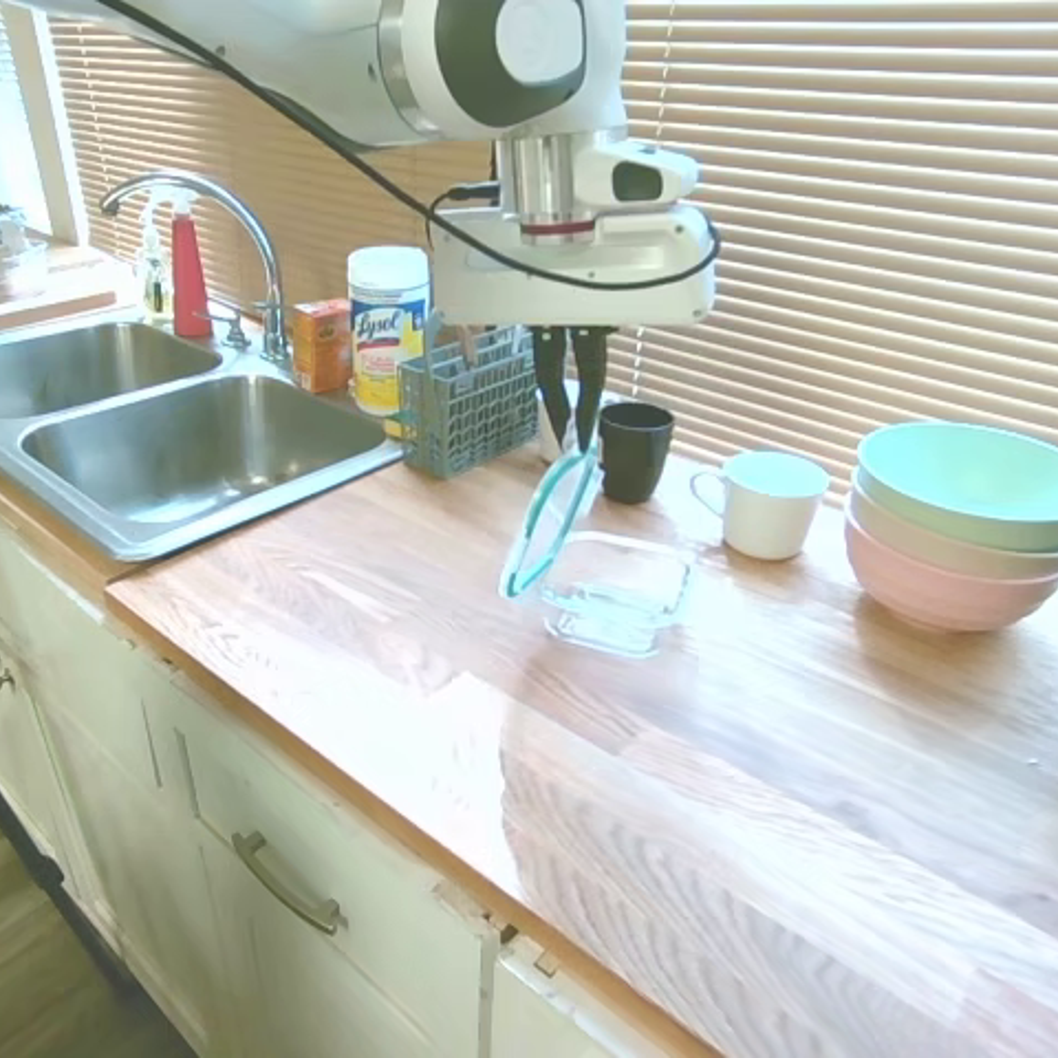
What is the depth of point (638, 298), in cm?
57.4
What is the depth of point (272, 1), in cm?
48.2
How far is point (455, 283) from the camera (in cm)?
62.5
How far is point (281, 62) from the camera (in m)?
0.498
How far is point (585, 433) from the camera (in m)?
0.642
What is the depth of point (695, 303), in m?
0.558
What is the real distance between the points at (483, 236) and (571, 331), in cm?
9.0
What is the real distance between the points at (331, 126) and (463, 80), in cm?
12.2
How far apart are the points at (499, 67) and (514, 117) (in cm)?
3.3
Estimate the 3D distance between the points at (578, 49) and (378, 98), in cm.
11.6
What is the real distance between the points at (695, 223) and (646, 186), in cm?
3.8
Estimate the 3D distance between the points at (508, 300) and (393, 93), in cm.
17.2
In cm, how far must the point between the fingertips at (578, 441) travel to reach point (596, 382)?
5.4
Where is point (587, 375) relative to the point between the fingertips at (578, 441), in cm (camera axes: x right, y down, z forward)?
0.1, -4.4, -3.9
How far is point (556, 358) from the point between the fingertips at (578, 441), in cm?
7.0
